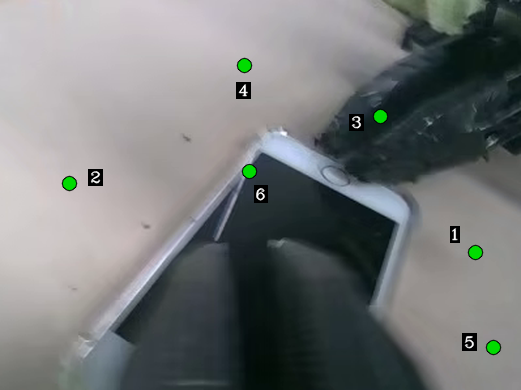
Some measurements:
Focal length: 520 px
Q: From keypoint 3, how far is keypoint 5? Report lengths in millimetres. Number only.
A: 79
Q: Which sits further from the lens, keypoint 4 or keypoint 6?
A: keypoint 4
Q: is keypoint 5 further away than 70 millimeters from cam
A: yes
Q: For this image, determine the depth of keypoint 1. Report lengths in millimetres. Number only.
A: 175
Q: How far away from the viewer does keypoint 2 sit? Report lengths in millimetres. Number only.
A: 139
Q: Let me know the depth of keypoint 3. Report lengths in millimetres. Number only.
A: 177
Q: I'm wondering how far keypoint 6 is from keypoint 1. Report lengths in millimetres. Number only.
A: 79
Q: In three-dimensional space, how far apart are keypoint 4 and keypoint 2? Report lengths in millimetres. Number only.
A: 109
